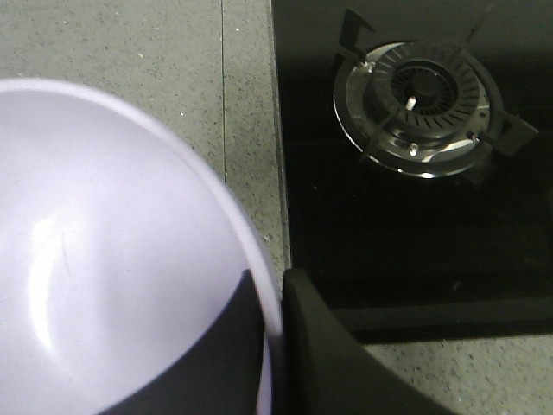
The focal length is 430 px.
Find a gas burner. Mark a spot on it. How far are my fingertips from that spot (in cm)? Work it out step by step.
Where the fingertips would meet: at (278, 298), depth ≈ 12.0 cm
Gas burner: at (419, 104), depth ≈ 43.4 cm
Ahead = object depth - fingertip depth = 43.4 - 12.0 = 31.4 cm
Right of the fingertips ≈ 14.2 cm
Down from the fingertips ≈ -11.9 cm
Straight-line distance = √(ahead² + right² + down²) = √(31.4² + 14.2² + (-11.9)²) = 36.5 cm
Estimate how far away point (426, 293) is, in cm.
37.3
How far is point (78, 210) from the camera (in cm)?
15.3
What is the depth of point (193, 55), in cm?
47.6
